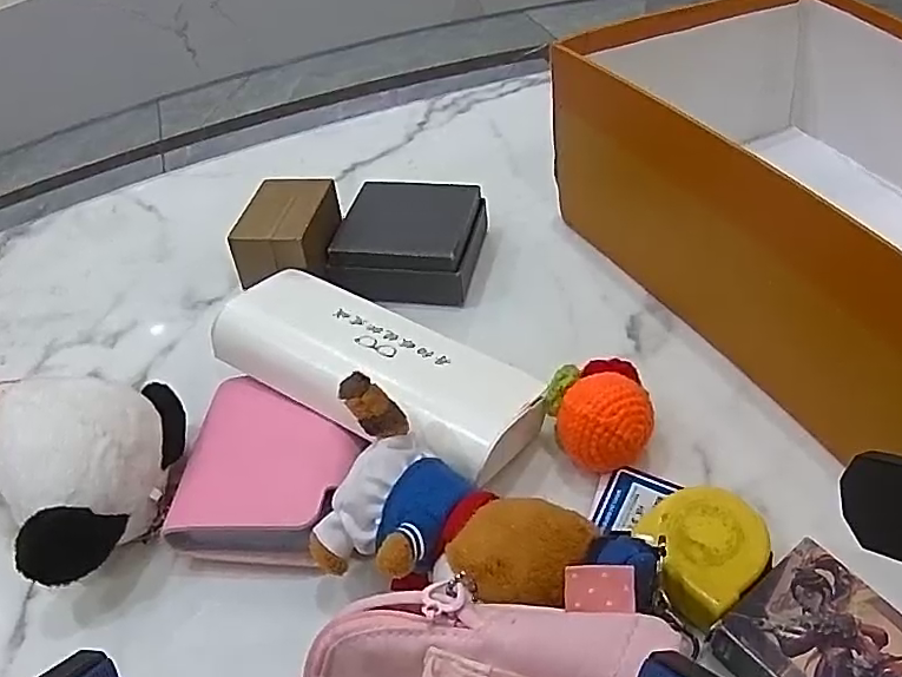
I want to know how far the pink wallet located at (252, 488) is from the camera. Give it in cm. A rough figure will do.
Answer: 37 cm.
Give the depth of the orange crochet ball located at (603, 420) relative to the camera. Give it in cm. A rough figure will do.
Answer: 36 cm.
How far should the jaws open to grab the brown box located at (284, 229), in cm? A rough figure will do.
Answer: 6 cm.
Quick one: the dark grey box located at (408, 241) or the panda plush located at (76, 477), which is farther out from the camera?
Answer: The dark grey box.
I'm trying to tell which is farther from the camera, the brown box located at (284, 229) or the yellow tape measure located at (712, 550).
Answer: The brown box.
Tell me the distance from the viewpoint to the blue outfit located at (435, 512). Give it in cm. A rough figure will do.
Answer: 31 cm.
